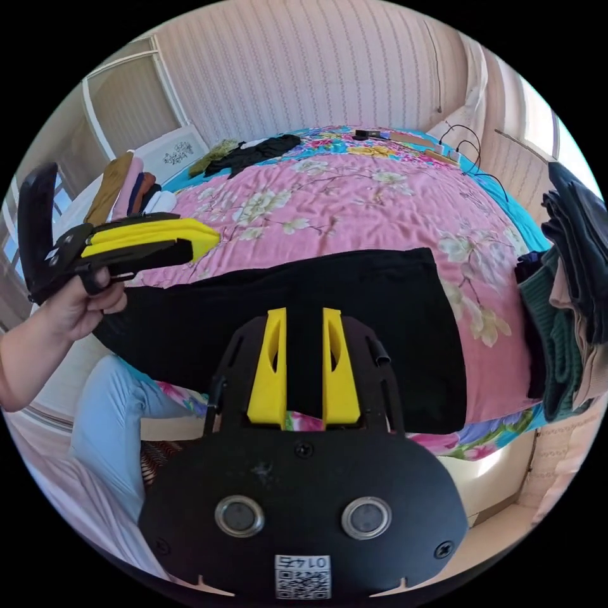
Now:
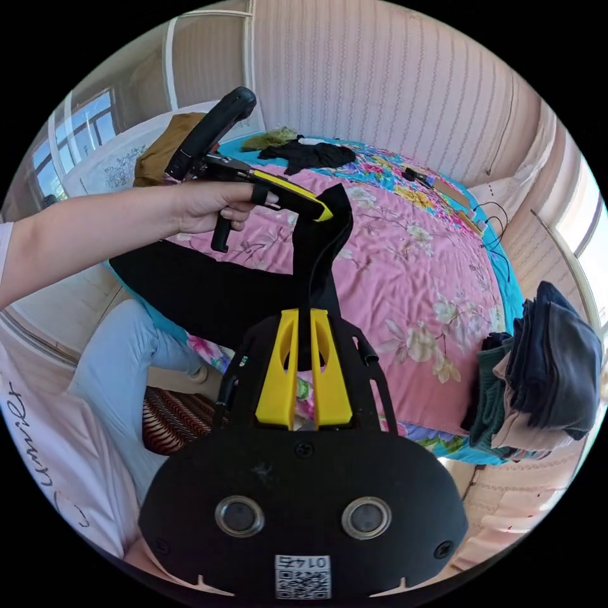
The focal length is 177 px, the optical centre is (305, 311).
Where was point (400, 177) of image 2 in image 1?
[351, 140]
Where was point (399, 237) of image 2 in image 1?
[366, 187]
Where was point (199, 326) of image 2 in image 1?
[155, 366]
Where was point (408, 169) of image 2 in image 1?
[357, 131]
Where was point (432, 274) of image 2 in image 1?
[422, 212]
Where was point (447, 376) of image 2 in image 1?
[494, 334]
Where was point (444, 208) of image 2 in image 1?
[408, 152]
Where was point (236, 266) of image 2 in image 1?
[183, 286]
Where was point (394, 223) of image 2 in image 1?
[356, 176]
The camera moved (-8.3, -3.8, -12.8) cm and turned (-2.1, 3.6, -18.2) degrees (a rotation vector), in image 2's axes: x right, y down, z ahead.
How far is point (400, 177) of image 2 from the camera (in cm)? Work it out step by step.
Match in image 1: (351, 140)
Lens distortion: too large to triangulate
Depth by eye ≈ 86.0 cm
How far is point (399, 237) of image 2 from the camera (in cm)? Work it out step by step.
Match in image 1: (366, 187)
Lens distortion: too large to triangulate
Depth by eye ≈ 54.2 cm
